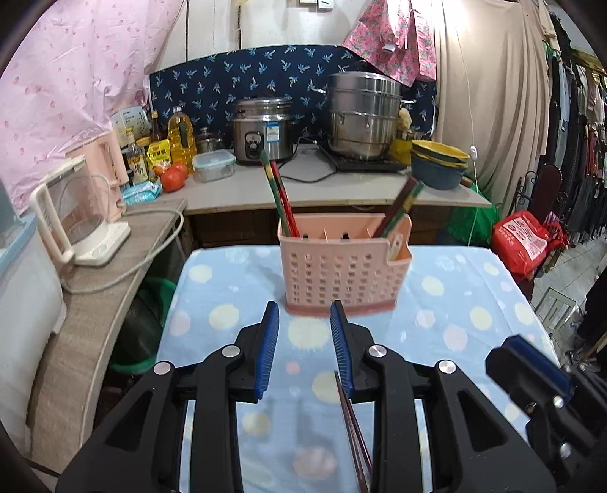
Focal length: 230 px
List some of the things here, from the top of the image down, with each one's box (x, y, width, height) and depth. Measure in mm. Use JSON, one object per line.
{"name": "stainless steel steamer pot", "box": [326, 72, 75, 88], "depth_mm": 673}
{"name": "silver rice cooker", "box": [232, 97, 62, 66], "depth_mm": 754}
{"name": "cooking oil bottle", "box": [168, 106, 29, 68], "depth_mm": 747}
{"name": "yellow bowl", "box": [412, 140, 58, 22], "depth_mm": 813}
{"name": "clear plastic container", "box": [192, 149, 44, 33], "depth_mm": 717}
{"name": "chopstick", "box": [261, 151, 30, 86], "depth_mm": 291}
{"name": "chopstick", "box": [270, 161, 31, 76], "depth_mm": 326}
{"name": "red tomato", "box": [160, 165, 26, 27], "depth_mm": 672}
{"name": "chopstick", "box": [372, 177, 46, 61], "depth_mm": 261}
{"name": "chopstick", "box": [381, 181, 44, 57], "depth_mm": 261}
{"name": "pink plastic basket", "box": [278, 214, 134, 102], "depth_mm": 295}

